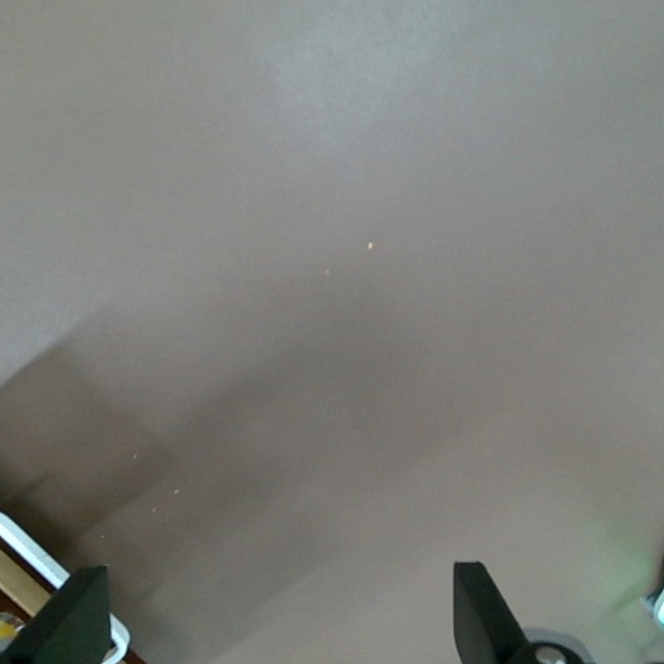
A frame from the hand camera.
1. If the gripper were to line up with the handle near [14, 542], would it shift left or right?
left
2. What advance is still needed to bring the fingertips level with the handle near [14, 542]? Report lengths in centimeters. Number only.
27.2
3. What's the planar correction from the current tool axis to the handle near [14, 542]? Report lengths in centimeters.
left 22.2, then down 11.0
